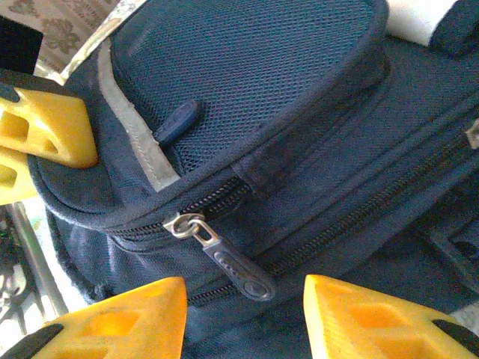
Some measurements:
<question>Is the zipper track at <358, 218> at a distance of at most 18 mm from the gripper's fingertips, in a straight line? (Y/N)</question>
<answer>N</answer>
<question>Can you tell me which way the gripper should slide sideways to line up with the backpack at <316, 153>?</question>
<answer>right</answer>
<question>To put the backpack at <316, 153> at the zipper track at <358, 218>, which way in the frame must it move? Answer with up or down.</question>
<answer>down</answer>
